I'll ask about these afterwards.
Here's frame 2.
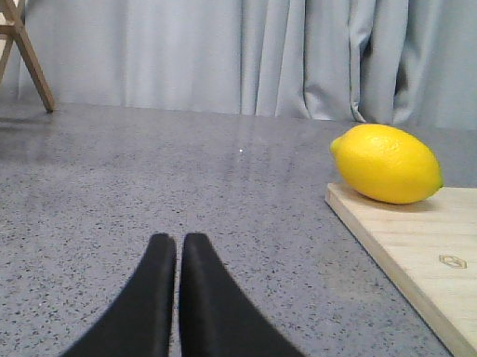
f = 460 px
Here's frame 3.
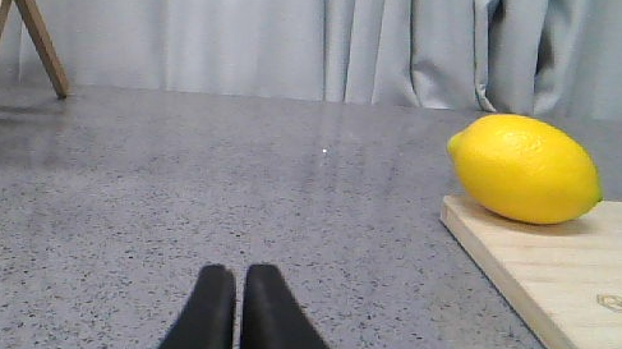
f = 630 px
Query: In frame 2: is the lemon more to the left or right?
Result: Right
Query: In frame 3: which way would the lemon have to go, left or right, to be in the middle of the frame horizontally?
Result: Left
